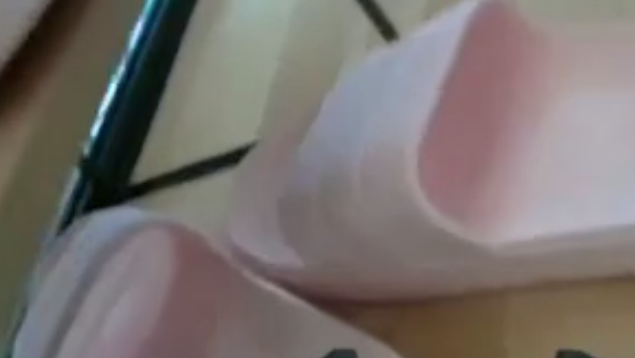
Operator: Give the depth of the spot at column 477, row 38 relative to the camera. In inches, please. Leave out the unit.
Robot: 9.9
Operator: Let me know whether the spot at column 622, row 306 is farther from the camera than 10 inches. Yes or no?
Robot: no
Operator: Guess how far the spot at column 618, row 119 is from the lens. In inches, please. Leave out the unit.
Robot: 9.8
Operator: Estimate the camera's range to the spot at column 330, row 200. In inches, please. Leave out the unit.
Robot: 9.6
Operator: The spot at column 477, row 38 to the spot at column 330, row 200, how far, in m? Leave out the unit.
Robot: 0.077
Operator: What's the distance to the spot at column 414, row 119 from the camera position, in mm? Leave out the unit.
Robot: 226
